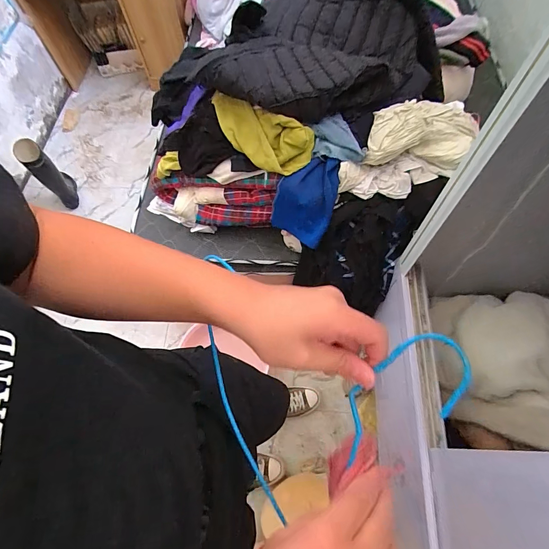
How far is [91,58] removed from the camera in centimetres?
208.5

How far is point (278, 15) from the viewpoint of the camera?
0.936 metres

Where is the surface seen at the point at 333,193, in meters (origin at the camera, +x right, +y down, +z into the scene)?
(0.168, -0.231, 0.967)

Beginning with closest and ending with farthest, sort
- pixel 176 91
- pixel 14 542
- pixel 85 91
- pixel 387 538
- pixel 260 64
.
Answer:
1. pixel 14 542
2. pixel 387 538
3. pixel 260 64
4. pixel 176 91
5. pixel 85 91

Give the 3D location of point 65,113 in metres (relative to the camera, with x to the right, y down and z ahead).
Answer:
(-1.287, -0.990, 2.092)

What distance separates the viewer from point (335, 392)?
1326 millimetres

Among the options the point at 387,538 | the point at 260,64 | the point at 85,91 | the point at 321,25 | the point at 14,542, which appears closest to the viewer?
the point at 14,542

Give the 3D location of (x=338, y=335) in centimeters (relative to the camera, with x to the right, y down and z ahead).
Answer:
(5.2, 4.9, 27.5)

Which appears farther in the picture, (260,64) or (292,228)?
(292,228)

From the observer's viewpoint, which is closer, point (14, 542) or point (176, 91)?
point (14, 542)

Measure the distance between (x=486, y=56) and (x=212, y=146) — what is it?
3.373ft

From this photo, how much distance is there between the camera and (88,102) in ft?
6.768

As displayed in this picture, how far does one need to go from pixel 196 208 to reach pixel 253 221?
0.200 metres

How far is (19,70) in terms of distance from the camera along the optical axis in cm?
171.3

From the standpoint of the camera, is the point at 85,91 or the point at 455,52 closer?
the point at 455,52

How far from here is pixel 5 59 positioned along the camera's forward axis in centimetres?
162.8

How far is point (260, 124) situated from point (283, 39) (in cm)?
22.8

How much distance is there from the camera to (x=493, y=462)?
1159 mm

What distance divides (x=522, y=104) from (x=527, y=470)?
3.727 ft

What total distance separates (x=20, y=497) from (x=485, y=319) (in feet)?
3.730

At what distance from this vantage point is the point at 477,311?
104.1cm

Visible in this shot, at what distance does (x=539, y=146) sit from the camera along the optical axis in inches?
25.56

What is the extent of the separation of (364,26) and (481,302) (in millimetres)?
887
